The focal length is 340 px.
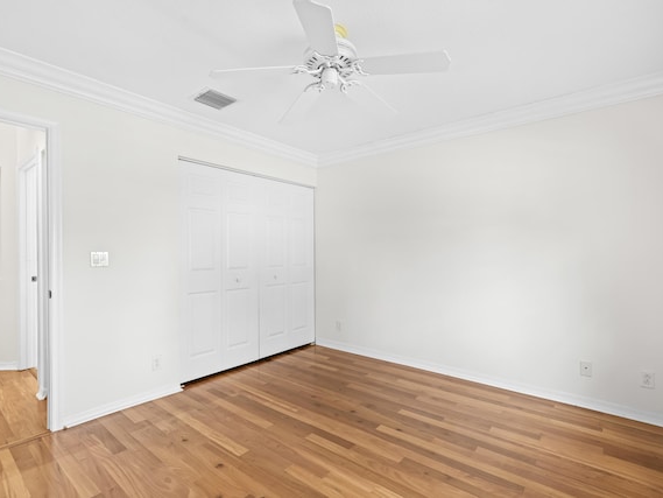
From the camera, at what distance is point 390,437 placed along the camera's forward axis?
2335 mm

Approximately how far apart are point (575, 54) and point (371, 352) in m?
3.37

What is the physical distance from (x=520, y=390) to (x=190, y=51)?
3.76m

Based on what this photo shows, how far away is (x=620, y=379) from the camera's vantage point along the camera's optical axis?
2595 millimetres

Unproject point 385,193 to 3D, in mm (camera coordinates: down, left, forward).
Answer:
(-660, -636, 4010)

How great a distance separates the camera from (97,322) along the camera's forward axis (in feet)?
8.78

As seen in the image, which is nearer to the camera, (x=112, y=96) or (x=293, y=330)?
(x=112, y=96)

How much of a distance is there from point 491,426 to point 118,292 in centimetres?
306

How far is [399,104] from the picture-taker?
9.79 feet

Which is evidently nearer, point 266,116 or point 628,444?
point 628,444

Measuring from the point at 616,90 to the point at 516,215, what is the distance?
1.16m

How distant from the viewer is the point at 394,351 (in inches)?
154

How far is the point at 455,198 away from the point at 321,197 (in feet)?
6.12

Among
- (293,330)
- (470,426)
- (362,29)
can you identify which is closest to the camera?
(362,29)

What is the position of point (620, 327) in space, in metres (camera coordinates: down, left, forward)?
(0.61, -2.25, 2.60)

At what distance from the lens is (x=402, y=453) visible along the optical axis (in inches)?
85.0

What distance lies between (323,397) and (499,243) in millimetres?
2147

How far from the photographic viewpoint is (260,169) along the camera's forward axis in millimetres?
3948

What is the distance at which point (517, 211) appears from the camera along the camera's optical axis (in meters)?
3.08

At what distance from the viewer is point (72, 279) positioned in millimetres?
2562

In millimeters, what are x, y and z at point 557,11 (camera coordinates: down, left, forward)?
(-1281, -1220, 1810)

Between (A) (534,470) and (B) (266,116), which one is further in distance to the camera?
(B) (266,116)

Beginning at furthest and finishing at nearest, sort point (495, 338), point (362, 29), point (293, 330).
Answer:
point (293, 330)
point (495, 338)
point (362, 29)
